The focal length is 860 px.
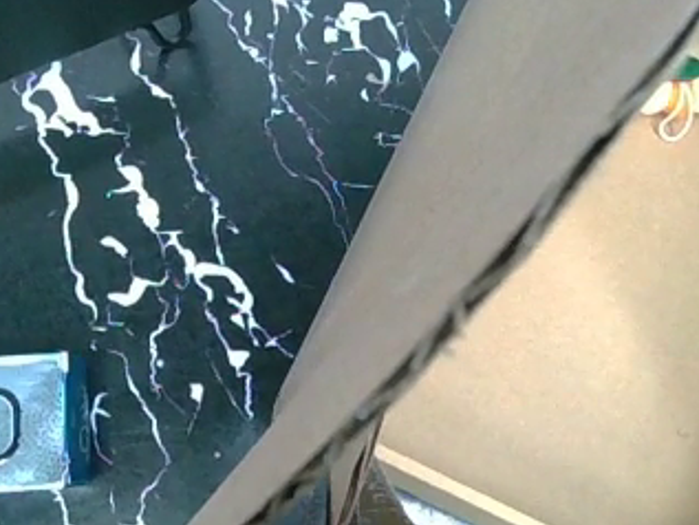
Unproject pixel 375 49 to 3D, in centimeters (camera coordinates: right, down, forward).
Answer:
(1.1, -9.1, 38.1)

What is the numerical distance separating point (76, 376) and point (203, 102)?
0.128 m

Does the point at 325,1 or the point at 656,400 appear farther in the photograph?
the point at 325,1

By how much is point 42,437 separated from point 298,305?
0.111 metres

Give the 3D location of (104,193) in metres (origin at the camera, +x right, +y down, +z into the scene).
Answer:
(-0.099, -0.028, 0.353)

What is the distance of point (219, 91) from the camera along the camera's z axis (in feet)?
1.211

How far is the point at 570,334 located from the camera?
13.88 inches

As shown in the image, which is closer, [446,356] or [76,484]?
[76,484]

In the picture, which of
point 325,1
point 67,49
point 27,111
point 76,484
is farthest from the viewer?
point 325,1

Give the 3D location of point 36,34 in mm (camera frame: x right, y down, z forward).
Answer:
(-112, -81, 317)

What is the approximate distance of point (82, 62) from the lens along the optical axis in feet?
1.204

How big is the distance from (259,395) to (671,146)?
20.8 cm

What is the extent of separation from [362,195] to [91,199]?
11.0cm

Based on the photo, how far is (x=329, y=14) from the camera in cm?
38.3

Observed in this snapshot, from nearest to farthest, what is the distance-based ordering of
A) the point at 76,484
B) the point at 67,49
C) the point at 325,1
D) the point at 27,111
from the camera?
the point at 76,484
the point at 67,49
the point at 27,111
the point at 325,1

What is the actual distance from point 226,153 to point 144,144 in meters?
0.033

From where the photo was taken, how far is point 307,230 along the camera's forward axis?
0.357m

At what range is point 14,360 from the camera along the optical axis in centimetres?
29.4

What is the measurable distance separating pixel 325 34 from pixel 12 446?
21.2 centimetres

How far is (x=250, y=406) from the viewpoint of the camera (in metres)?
0.336

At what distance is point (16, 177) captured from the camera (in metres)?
0.351

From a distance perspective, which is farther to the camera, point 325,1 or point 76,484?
point 325,1

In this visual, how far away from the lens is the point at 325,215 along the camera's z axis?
1.177 feet
